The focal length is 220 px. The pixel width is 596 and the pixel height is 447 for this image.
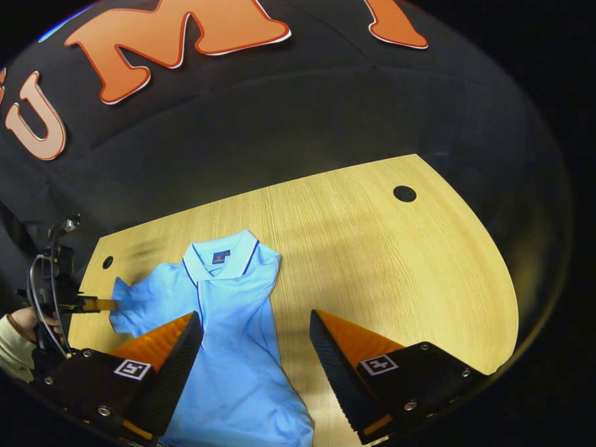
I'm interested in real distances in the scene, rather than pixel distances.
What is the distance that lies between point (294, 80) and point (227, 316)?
1.581ft

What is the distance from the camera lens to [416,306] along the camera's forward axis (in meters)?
0.279

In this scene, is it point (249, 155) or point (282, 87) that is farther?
point (249, 155)

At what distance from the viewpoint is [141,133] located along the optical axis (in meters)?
0.304

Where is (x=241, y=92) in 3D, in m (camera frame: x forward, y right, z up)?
(0.302, -0.084, 0.264)

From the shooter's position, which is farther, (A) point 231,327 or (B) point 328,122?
(B) point 328,122

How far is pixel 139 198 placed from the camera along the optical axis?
457 mm

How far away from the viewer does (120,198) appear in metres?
0.434

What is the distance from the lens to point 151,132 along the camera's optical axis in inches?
12.26

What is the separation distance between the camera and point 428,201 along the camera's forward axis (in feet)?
1.392

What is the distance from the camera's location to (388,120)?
419 mm

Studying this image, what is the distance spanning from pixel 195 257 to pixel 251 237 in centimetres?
13.3

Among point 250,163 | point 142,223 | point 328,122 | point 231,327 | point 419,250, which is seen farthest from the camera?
point 142,223

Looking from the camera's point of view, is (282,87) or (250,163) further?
(250,163)

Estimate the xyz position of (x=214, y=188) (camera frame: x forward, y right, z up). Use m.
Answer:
(0.506, -0.210, 0.103)

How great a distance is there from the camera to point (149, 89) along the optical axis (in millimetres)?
232

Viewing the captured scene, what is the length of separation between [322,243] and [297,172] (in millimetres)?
228

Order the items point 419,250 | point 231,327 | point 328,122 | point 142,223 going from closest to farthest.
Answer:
point 231,327 < point 419,250 < point 328,122 < point 142,223

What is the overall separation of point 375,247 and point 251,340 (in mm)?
277

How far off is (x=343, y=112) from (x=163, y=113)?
35.7 cm

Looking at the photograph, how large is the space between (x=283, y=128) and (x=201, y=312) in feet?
1.434

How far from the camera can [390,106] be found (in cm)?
37.8

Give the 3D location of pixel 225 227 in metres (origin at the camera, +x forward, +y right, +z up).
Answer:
(0.481, -0.169, -0.012)
